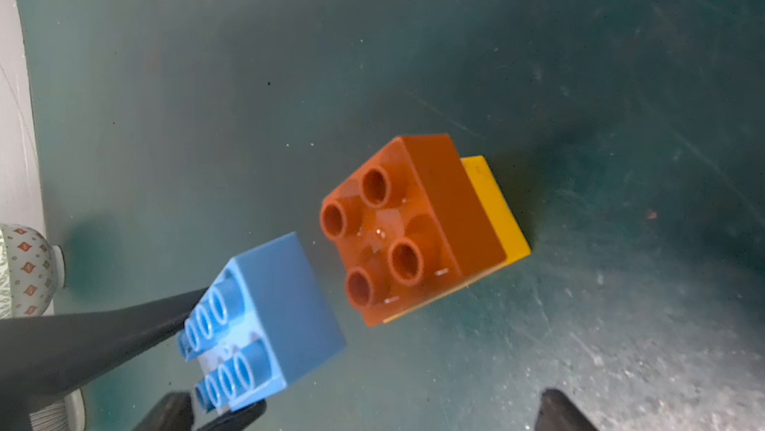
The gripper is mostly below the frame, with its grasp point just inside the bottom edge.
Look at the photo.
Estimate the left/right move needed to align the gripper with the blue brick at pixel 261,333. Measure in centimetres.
2.2 centimetres to the left
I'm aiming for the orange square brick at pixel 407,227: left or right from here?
right
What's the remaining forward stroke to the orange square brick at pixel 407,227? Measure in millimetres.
approx. 22 millimetres
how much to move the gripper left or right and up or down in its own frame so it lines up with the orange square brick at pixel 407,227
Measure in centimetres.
1.2 centimetres to the right, then 2.9 centimetres up
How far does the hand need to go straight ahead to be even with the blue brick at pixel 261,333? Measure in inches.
approx. 0.9 inches
